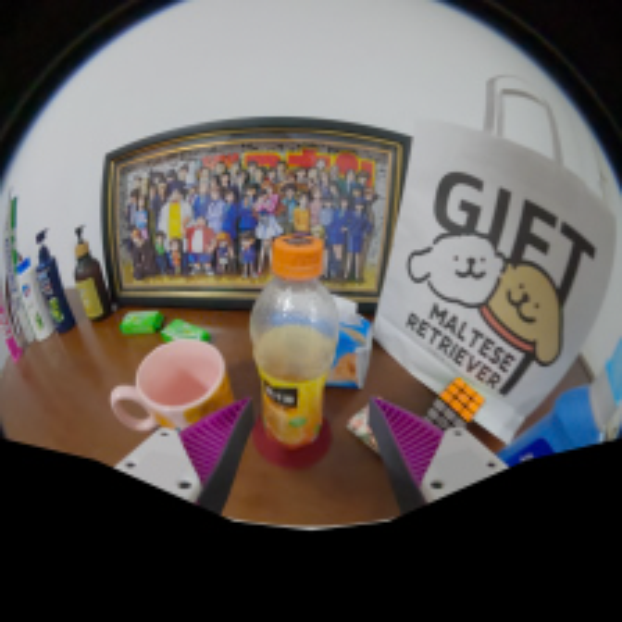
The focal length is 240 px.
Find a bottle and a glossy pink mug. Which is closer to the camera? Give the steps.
Bottle: pixel (295, 320), depth ≈ 14.8 cm
Glossy pink mug: pixel (179, 384), depth ≈ 24.6 cm
Comparison: 14.8 < 24.6
Closer: bottle
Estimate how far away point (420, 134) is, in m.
0.229
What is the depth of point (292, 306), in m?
0.149
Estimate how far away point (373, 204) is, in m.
0.400
